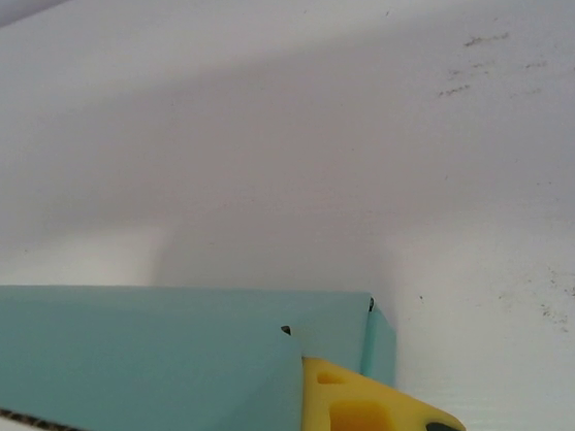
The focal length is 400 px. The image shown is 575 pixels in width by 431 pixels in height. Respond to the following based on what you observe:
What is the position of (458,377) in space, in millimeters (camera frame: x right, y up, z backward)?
(78, -74, -182)

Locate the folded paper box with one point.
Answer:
[137,363]

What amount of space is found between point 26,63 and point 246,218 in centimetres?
27.1

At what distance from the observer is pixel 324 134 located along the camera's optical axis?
0.236m

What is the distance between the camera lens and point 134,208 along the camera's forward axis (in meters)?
0.271

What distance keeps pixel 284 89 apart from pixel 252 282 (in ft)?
0.395

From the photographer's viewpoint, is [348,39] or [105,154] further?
[105,154]

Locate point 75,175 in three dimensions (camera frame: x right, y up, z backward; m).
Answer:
(-0.158, 0.030, -0.298)

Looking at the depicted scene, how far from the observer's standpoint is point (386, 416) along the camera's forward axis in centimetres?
6.6

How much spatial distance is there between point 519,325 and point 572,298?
24mm

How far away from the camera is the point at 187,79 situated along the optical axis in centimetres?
28.3

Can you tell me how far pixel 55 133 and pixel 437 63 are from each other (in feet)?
0.929

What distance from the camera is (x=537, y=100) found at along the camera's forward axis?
0.200 meters

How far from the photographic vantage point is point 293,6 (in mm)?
266

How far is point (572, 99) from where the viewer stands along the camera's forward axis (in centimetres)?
19.5

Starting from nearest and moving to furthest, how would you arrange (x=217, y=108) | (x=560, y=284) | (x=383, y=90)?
(x=560, y=284) → (x=383, y=90) → (x=217, y=108)

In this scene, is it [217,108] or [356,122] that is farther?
[217,108]

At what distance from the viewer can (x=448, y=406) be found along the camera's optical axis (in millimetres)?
180
